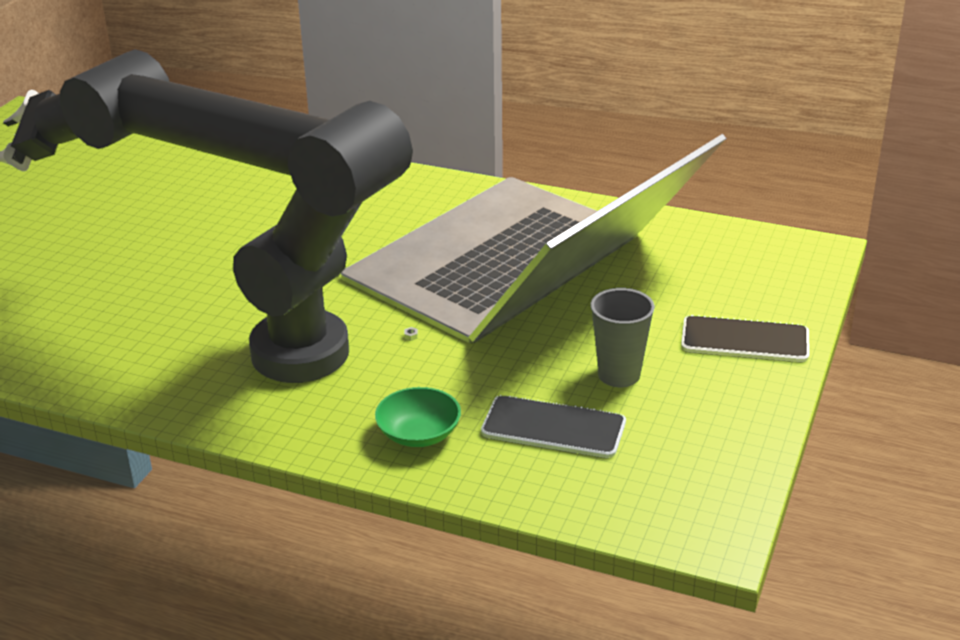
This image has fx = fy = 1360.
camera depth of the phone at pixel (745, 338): 1.66 m
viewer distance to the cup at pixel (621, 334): 1.54 m
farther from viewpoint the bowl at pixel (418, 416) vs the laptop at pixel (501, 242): The laptop
